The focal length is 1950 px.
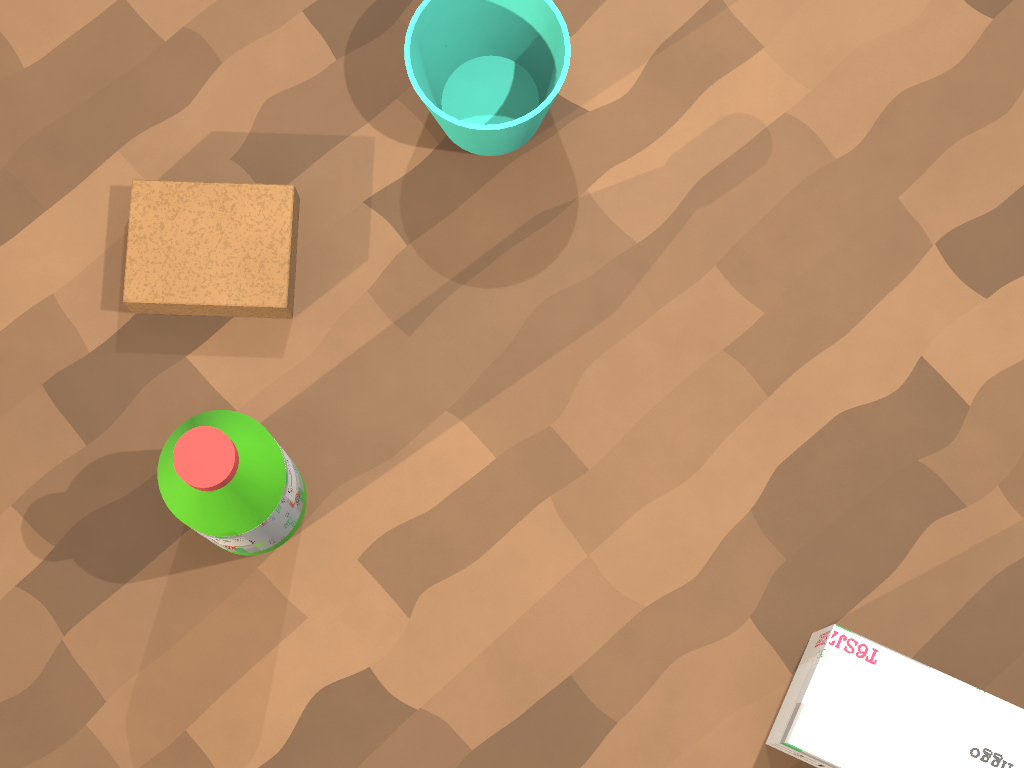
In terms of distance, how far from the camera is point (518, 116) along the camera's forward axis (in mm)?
1128

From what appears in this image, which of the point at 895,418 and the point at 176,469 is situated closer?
the point at 176,469

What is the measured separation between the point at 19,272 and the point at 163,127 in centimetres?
11.8

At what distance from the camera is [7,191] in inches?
44.33

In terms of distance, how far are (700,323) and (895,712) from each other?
25.0 centimetres

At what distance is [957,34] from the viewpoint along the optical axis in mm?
1139

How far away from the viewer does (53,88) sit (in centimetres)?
113.7

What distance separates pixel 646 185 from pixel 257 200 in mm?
223

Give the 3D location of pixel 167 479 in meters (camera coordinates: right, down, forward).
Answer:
(-0.172, 0.048, 0.970)

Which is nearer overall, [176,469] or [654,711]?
[176,469]

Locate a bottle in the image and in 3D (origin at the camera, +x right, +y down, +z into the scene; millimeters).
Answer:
(232,482), at (-137, 48, 951)

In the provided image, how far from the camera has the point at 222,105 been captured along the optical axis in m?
1.14

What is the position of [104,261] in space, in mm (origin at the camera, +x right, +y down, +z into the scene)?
(-234, -70, 1118)

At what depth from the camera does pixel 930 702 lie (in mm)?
989

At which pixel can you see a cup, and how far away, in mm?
(487, 68), 1133 mm

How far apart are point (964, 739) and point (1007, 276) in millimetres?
278

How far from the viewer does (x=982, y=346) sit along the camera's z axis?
1.10m

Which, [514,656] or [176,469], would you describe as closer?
[176,469]

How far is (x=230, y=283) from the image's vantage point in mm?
1084
